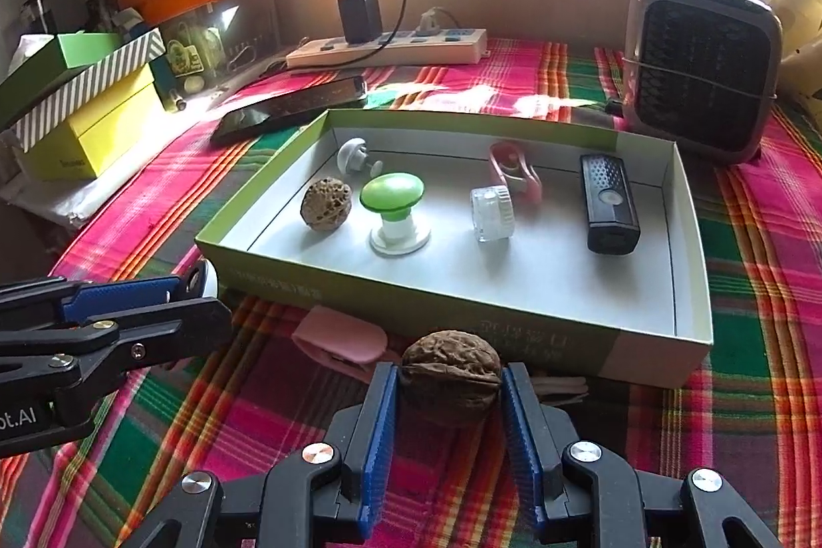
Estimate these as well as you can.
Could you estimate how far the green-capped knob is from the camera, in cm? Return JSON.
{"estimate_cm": 19.9}

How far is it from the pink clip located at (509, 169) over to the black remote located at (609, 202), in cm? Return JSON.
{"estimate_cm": 6.6}

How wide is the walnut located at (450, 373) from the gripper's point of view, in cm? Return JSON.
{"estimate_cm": 2.8}

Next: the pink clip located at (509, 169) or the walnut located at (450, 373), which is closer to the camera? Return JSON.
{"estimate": "walnut"}

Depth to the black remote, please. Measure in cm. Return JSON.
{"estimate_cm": 19.6}

